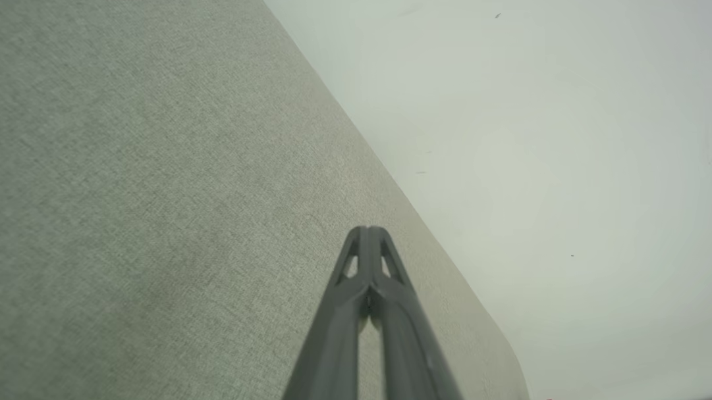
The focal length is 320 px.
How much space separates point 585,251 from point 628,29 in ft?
1.546

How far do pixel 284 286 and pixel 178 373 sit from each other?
72mm

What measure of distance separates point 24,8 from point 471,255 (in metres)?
0.807

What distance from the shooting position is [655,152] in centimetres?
58.3

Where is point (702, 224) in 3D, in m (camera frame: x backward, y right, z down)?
(-0.651, 0.736, 0.051)

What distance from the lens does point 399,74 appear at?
1.870 ft

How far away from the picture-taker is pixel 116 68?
166mm

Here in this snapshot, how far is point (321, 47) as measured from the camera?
0.561 m

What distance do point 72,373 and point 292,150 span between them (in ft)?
0.621

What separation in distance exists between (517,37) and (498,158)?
8.54 inches

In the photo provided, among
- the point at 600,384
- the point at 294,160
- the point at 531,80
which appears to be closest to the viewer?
the point at 294,160

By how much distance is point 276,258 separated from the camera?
0.200 m

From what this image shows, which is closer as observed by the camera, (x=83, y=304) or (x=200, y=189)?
(x=83, y=304)

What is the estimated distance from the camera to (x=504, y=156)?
24.81 inches

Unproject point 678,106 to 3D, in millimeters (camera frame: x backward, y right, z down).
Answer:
(-529, 551, -160)

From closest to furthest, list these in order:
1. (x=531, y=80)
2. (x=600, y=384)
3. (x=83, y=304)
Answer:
(x=83, y=304)
(x=531, y=80)
(x=600, y=384)

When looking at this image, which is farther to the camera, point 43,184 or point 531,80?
point 531,80

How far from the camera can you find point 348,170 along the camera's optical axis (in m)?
0.332

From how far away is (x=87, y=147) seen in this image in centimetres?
14.0

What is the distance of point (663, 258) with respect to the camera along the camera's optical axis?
2.347 ft

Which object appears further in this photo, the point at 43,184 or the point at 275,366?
the point at 275,366

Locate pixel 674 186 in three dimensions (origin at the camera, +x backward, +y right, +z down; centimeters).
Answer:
(-61.3, 62.8, -2.7)

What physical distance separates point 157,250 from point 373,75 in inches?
20.09
